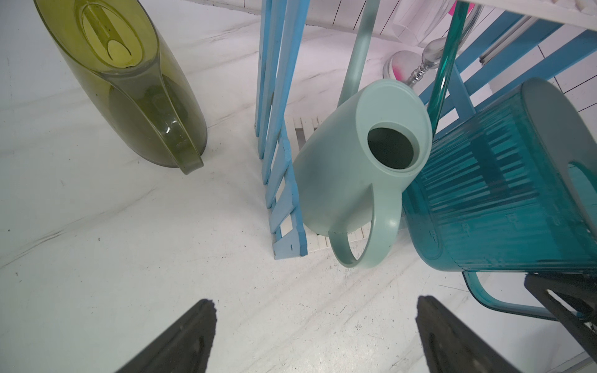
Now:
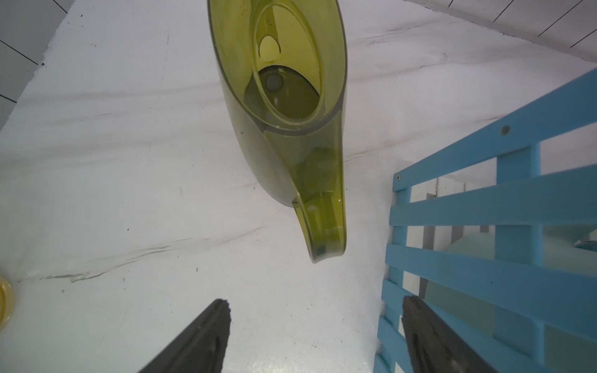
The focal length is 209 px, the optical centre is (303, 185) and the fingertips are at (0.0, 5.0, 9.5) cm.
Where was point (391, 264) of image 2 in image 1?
[268, 184]
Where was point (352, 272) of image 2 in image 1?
[240, 197]
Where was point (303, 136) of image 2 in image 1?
[136, 76]
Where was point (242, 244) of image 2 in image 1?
[139, 207]
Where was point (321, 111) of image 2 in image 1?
[144, 60]
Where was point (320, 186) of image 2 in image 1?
[161, 111]
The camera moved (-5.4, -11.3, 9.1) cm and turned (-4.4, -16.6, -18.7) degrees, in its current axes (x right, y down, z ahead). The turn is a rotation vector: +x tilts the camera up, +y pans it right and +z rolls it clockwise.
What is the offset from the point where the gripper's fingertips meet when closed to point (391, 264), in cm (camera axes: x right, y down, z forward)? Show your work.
In image 1: (268, 184)
Lens distortion: small
With the camera's turn undone = (268, 184) rotated by (4.4, 16.6, 18.7) degrees = (333, 167)
Parallax in y = 167 - 264 = -97 px
Pixels from centre = 167 - 185 = -18 px
Depth = (focal length × move down - pixels from centre × move ahead) / parallax = (209 × (-11.3) - (-18) × 9.1) / (-97) = (-2361.7 - (-163.8)) / (-97) = -2197.9 / (-97) = 22.7 cm
Right of the camera ≈ 9.4 cm
Down from the camera ≈ 8.0 cm
Offset = (right, down, depth) - fingertips = (9.4, 8.0, 22.7) - (0.0, 5.0, 9.5) = (9.4, 3.0, 13.2) cm
Is that point where the fingertips would close? no
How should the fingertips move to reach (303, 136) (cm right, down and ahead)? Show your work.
In image 1: (136, 76)
Lens distortion: small, but non-square pixels can throw off triangulation
Depth by eye ≈ 11.5 cm
Right of the camera ≈ -0.1 cm
Down from the camera ≈ -2.5 cm
Offset = (right, down, depth) - fingertips = (-0.1, -2.5, 11.5) - (0.0, 5.0, 9.5) = (-0.1, -7.5, 2.0) cm
Is that point where the fingertips would close? no
